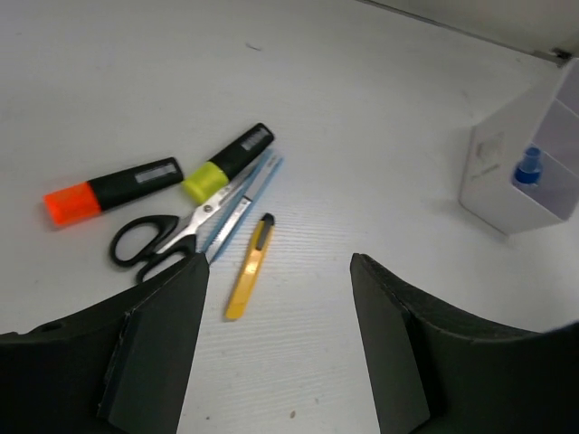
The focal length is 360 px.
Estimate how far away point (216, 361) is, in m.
0.285
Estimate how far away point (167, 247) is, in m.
0.292
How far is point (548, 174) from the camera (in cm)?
40.1
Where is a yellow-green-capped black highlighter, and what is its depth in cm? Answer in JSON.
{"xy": [213, 175], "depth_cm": 31.3}
